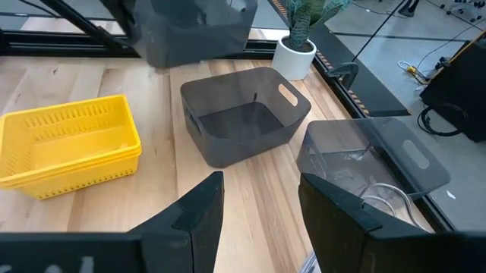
How far does the dark grey basket at column 244, row 120 lie from the point of view of this shot, in centimetres? Roughly is fine.
Answer:
49 cm
